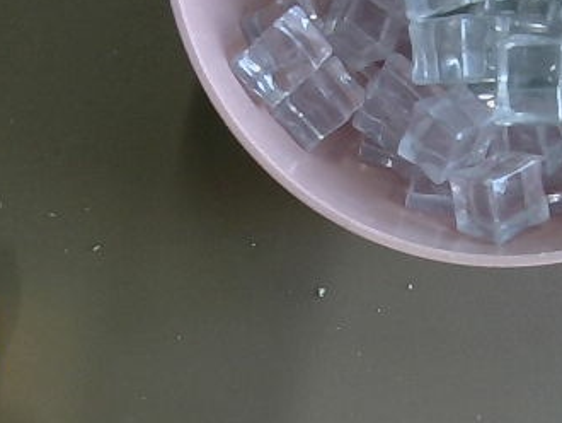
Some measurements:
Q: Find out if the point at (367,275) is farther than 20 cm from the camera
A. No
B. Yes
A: B
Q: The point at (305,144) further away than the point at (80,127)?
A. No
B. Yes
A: A
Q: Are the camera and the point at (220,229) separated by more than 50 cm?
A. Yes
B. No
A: B
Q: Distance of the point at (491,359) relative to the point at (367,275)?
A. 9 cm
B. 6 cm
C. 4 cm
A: B
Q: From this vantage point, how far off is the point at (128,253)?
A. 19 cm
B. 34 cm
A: B
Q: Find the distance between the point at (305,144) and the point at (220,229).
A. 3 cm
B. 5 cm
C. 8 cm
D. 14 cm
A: C
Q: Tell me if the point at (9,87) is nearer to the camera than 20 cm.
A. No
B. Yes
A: A
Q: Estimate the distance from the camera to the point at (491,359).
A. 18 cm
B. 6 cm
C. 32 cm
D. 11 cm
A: C
